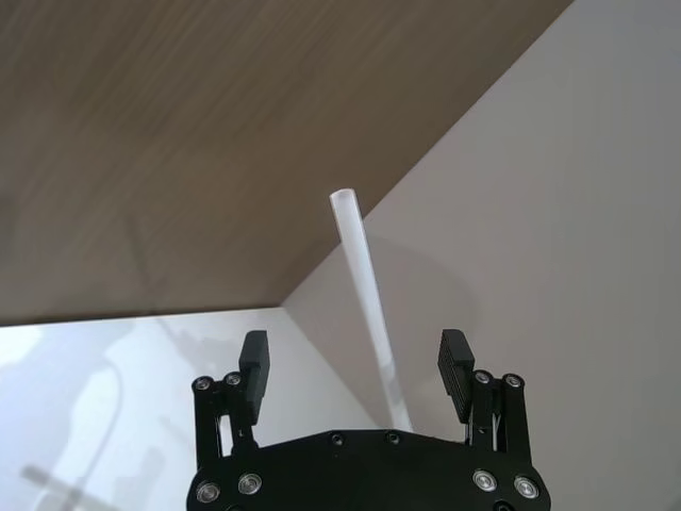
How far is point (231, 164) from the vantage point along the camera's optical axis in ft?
1.194

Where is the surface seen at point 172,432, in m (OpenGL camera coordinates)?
(-0.144, -0.151, -0.359)

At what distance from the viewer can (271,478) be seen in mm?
122

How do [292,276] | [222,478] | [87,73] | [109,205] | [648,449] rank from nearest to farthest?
[222,478]
[87,73]
[109,205]
[648,449]
[292,276]

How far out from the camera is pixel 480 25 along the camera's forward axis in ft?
1.453

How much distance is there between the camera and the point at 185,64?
0.859 ft

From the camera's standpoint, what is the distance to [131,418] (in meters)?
0.340

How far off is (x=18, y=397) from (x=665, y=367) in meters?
0.627

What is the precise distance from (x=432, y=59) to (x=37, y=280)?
416 millimetres

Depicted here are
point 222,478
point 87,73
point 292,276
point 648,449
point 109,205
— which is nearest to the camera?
point 222,478

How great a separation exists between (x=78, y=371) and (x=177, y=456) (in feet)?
0.350

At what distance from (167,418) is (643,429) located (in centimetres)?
53.0

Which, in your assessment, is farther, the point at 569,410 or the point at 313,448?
the point at 569,410

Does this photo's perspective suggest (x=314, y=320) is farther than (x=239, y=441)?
Yes

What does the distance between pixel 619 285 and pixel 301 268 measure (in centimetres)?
42.5

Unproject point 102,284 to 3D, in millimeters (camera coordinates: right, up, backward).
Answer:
(-210, -24, -370)

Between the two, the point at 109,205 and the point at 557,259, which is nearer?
the point at 109,205

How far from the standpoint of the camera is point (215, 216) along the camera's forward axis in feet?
1.330

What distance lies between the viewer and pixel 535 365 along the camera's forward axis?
1.805 feet

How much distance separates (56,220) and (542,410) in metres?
0.576

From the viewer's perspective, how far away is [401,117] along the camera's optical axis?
48.8 centimetres

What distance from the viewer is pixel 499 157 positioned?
22.31 inches

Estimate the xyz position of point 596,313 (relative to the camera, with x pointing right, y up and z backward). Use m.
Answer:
(0.317, -0.069, -0.512)
